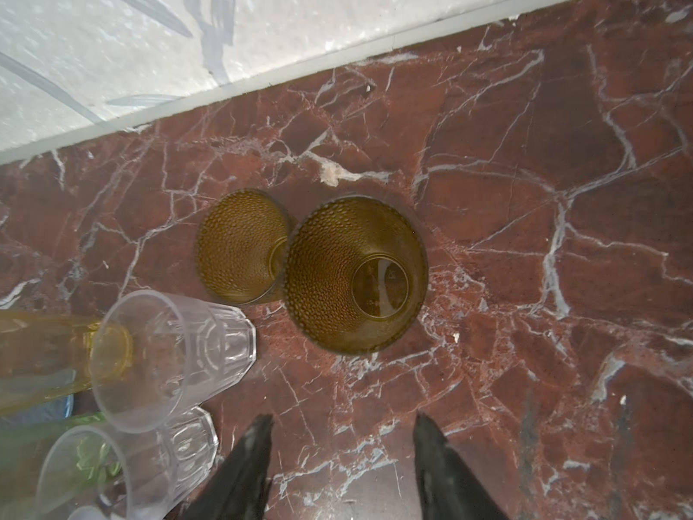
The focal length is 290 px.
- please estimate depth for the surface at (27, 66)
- around 31.2 centimetres
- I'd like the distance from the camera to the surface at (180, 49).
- around 30.1 centimetres
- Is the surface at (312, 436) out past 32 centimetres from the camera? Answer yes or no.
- no
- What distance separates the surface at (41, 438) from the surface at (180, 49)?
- around 36.2 centimetres
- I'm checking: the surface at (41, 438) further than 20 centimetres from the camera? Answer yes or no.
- yes
